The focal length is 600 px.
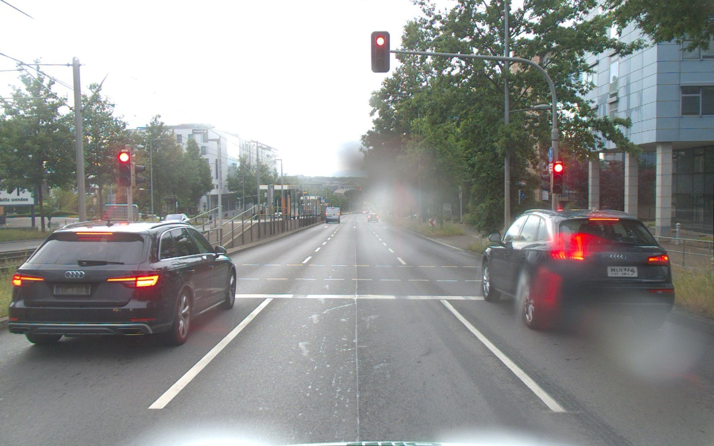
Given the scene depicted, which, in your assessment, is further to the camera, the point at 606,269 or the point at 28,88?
the point at 28,88

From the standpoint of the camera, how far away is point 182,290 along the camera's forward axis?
22.7 ft

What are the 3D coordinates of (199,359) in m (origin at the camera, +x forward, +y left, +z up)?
(6.46, 1.76, -1.44)

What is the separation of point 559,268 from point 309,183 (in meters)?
63.1

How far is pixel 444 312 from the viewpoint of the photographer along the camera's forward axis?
32.0 feet

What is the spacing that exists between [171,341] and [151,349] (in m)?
0.57

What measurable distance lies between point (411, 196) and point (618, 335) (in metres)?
47.7

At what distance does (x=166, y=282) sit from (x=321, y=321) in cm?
295

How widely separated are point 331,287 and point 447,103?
448 inches

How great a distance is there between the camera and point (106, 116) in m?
60.0

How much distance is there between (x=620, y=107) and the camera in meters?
43.7

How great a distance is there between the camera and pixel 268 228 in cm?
3658

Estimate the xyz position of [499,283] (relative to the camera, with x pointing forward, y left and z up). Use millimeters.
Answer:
(10484, -2396, -1065)

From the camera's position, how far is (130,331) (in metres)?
6.26

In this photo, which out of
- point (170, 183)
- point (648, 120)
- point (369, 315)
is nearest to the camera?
point (369, 315)

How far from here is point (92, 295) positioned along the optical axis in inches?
249

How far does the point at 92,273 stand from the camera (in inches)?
249

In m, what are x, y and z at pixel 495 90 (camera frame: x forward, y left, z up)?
(26.27, -5.81, 5.39)

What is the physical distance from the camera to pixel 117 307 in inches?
246

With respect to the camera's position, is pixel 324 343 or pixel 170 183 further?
pixel 170 183

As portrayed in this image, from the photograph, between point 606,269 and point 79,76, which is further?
point 79,76

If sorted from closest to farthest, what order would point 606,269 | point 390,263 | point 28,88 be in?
1. point 606,269
2. point 390,263
3. point 28,88

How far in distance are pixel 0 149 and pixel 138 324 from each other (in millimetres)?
38664
